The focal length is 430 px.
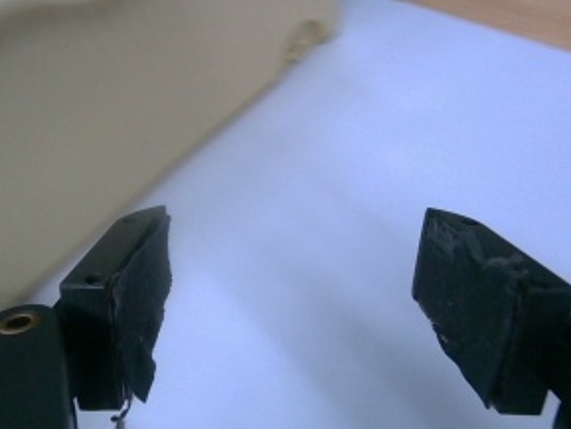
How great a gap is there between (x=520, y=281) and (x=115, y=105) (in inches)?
8.75

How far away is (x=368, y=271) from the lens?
0.237 metres

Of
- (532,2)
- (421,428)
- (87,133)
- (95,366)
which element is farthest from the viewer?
(532,2)

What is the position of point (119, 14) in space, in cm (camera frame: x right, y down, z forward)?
(-8.2, -9.9, 20.7)

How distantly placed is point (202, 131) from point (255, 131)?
0.038 meters

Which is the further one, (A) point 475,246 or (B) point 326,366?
(B) point 326,366

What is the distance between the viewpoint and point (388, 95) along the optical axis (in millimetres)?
305

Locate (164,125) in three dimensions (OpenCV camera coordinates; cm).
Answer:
(-7.7, -5.7, 27.0)

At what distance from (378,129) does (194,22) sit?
0.134 metres

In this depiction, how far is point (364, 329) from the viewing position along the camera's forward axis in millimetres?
221

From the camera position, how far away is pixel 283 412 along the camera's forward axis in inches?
8.09

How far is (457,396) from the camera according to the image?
7.82 inches

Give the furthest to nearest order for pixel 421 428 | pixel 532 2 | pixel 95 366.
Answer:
pixel 532 2
pixel 421 428
pixel 95 366

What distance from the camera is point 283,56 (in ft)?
1.043

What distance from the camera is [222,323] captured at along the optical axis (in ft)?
0.768

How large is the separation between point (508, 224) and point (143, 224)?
0.697 feet

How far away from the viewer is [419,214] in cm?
25.1

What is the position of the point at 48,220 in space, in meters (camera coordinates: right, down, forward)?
(-0.139, 0.003, 0.241)

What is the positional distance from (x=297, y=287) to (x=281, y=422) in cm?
6.9

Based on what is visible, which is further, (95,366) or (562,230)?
(562,230)

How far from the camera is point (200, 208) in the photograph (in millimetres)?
278

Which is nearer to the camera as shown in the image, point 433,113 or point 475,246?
point 475,246

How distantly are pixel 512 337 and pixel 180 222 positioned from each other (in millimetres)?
229
